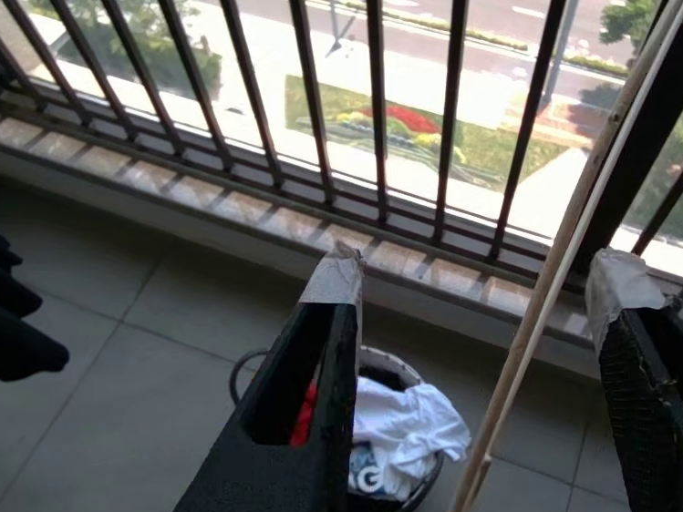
- Which is farther from the spot the photo was taken from, the point at (289, 85) or the point at (113, 433)? Format: JSON
- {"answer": "point at (113, 433)"}
- Which is farther from the spot the photo was taken from, the point at (127, 133) or the point at (344, 97)? Format: JSON
- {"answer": "point at (127, 133)"}
- Which is farther from the spot the photo was taken from, the point at (20, 185) or the point at (518, 234)? Format: JSON
- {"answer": "point at (20, 185)"}
- Distance, the point at (344, 97) to the point at (20, 185) in m? Format: JSON
- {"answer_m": 1.17}
- How far from the camera would you say the point at (337, 83) is in m? Format: JSON
- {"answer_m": 1.06}
- how far apart the point at (518, 234) and the point at (337, 83)
Report lengths in m. Format: JSON
- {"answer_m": 0.49}
- What's the 3D distance the point at (113, 433) to the point at (127, 133) in m? Format: JSON
- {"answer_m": 0.71}
